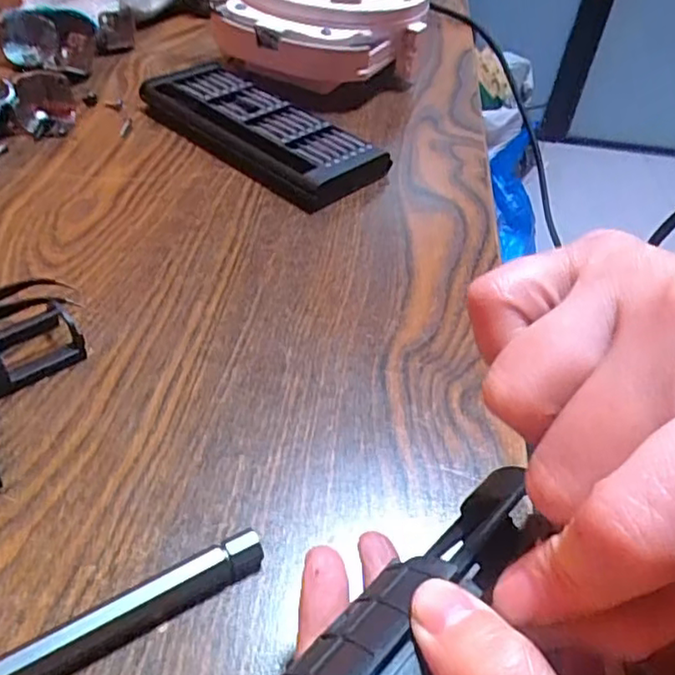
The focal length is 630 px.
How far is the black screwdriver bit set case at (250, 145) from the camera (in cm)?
39.0
